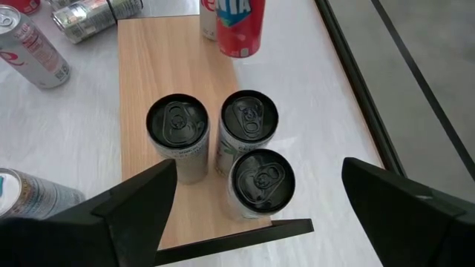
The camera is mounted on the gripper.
To have a horizontal scan of the image reach the tall can near (x=28, y=52) before the red Fanta can near (x=240, y=13), should it begin at the left or right edge?
=> left
In normalised coordinates running from -1 at the left edge to +1 at the right edge, is the tall can near (x=28, y=52)'s horizontal coordinate negative or positive?
=> negative
